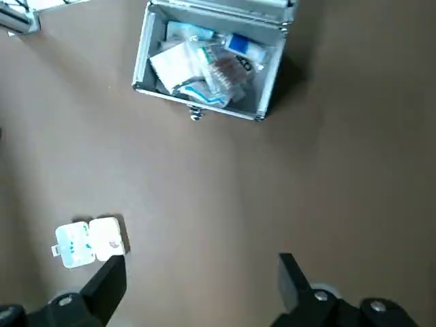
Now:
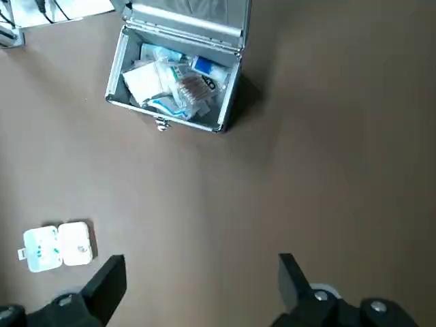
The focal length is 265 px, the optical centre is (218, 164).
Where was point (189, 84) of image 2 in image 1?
[223, 66]
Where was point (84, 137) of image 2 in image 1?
[110, 128]
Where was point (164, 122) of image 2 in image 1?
[198, 111]
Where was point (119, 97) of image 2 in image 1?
[147, 85]
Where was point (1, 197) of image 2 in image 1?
[30, 192]
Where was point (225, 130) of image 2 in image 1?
[264, 117]
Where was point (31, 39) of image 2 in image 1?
[47, 23]
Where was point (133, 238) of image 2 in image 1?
[166, 233]
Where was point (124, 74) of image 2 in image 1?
[151, 58]
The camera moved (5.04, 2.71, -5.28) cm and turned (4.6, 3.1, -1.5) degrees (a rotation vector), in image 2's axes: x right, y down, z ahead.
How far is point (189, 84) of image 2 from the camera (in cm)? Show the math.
In image 1: (223, 66)
Lens distortion: small
Corrected for the turn = (223, 66) rotated by (-4.6, -3.1, 1.5) degrees = (211, 89)
Disparity in x = 211 - 189 = 22 px
Pixels from centre = 211 - 218 = -7 px
Depth = (focal length * move right - pixels from centre * move ahead) / disparity = (265 * 5.04 - (-7) * (-5.28)) / 22 = (1335.6 - 36.96) / 22 = 1298.64 / 22 = 59.0 cm
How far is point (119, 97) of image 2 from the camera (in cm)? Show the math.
In image 1: (147, 85)
Lens distortion: small
Corrected for the turn = (147, 85) rotated by (-4.6, -3.1, 1.5) degrees = (135, 105)
Disparity in x = 135 - 119 = 16 px
Pixels from centre = 135 - 218 = -83 px
Depth = (focal length * move right - pixels from centre * move ahead) / disparity = (265 * 5.04 - (-83) * (-5.28)) / 16 = (1335.6 - 438.24) / 16 = 897.36 / 16 = 56.1 cm
